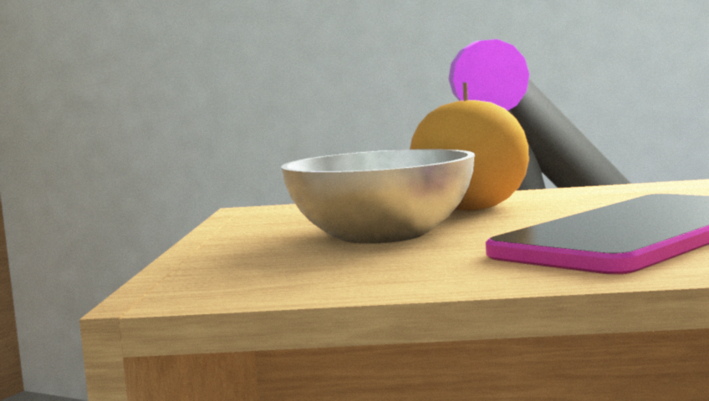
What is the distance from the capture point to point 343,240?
1.503 feet

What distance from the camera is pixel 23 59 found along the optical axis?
4190 millimetres

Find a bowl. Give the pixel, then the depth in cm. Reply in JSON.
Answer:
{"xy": [380, 192], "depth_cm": 42.1}

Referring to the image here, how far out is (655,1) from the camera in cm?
284.8

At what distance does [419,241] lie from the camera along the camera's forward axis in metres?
0.447

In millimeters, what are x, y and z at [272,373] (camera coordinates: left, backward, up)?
(53, -614, -112)

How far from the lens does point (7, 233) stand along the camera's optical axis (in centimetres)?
441.7

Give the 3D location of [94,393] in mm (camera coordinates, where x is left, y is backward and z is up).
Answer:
(94, -344, -70)

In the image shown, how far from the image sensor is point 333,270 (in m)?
0.397

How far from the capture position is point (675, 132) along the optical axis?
2.879 meters

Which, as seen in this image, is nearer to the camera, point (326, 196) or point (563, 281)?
point (563, 281)

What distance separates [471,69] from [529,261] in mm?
639

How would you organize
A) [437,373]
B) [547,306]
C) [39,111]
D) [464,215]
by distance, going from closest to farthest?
[547,306]
[464,215]
[437,373]
[39,111]

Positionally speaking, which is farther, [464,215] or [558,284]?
[464,215]

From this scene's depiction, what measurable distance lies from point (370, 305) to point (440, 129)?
0.622ft

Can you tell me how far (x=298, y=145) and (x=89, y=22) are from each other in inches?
44.39

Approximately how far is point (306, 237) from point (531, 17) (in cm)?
270.0

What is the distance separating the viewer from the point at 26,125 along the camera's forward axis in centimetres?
424.7
